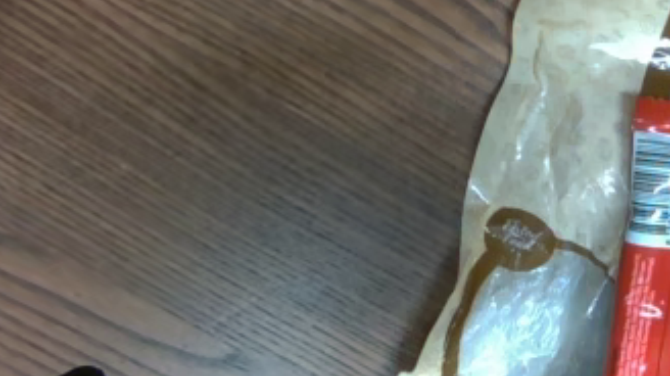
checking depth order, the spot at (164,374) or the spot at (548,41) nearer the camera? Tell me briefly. The spot at (548,41) is closer to the camera.
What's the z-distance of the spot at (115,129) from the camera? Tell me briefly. 24.6 cm from the camera.
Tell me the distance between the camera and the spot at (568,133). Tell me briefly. I'd say 19.3 cm.
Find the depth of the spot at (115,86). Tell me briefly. Somewhere near 24.2 cm.
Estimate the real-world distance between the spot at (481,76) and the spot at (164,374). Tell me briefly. My estimate is 16.4 cm.
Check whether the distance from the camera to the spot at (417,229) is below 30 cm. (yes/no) yes
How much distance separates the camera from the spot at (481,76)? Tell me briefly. 21.3 cm or so.
